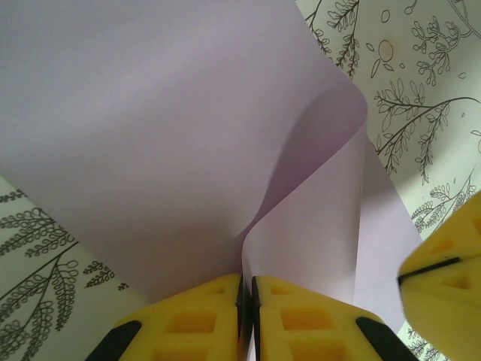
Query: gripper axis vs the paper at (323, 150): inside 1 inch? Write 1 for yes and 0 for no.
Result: 0
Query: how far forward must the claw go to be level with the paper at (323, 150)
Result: ~1.3 inches
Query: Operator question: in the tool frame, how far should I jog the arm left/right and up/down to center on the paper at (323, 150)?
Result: right: 1.1 inches, then up: 1.4 inches
